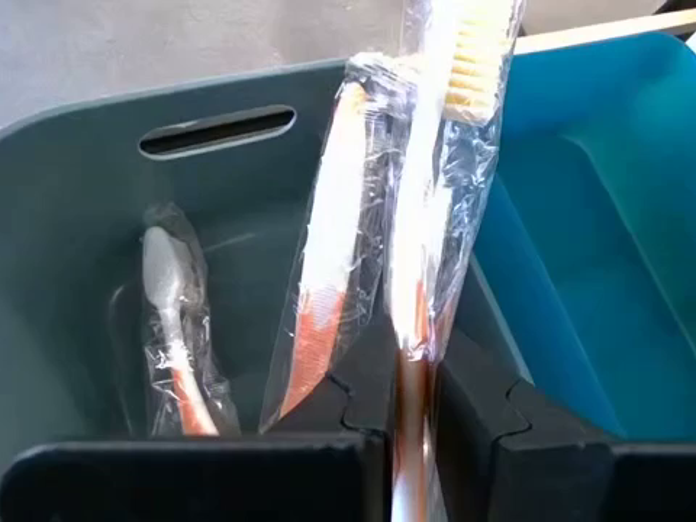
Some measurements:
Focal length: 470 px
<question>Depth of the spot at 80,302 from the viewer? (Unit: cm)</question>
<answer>approximately 15.7 centimeters</answer>
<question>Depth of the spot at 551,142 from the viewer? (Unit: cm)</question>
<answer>approximately 24.8 centimeters</answer>
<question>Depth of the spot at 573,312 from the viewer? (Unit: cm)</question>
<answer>approximately 22.2 centimeters</answer>
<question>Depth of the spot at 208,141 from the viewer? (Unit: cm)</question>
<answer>approximately 14.8 centimeters</answer>
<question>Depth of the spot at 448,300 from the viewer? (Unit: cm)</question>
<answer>approximately 9.1 centimeters</answer>
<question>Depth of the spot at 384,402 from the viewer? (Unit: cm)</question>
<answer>approximately 6.6 centimeters</answer>
